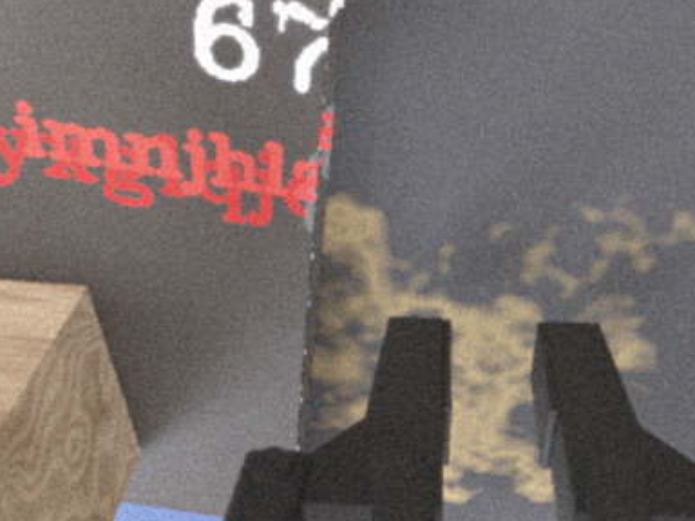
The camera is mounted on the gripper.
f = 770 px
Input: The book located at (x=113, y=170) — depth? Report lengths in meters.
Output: Its depth is about 0.104 m.
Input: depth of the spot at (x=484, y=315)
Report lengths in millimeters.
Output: Roughly 130 mm from the viewpoint.
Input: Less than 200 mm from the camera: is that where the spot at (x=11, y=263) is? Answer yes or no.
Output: Yes
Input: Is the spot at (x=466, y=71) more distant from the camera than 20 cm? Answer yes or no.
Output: No
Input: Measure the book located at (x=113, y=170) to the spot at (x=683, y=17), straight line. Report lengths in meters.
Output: About 0.075 m apart.
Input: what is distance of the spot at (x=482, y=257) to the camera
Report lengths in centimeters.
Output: Somewhere near 12.2 cm.
